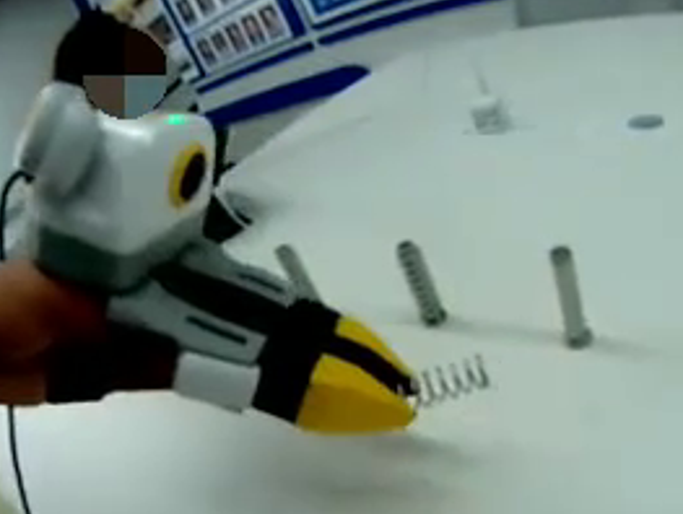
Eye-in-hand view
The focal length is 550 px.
If you measured straight from point [647, 349] to point [341, 14] with a ruler, what would you get? (in centimeters)
281.5 cm

Tell me the distance between point [193, 63] and point [284, 102]. (in centimeters)
86.1 cm

closer one? point [341, 14] / point [284, 102]
Point [341, 14]

Please identify which of point [193, 63] and point [35, 286] is nearest the camera.
Point [35, 286]

I'm trying to figure out how much farther back point [325, 476] is than point [515, 460]. Any idea? (in centimeters)
4.1 cm

